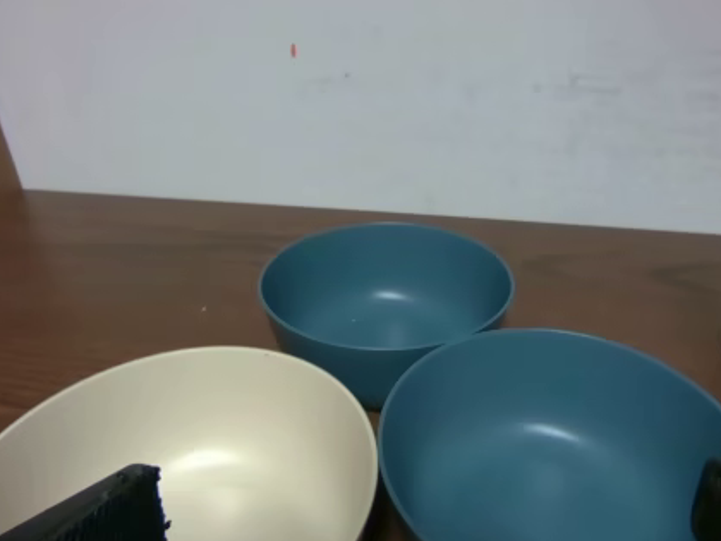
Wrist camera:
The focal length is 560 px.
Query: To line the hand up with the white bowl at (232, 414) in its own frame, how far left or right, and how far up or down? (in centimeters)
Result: Left by 10.0 centimeters, down by 11.9 centimeters.
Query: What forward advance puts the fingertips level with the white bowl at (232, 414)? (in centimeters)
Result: 17.1 centimeters.
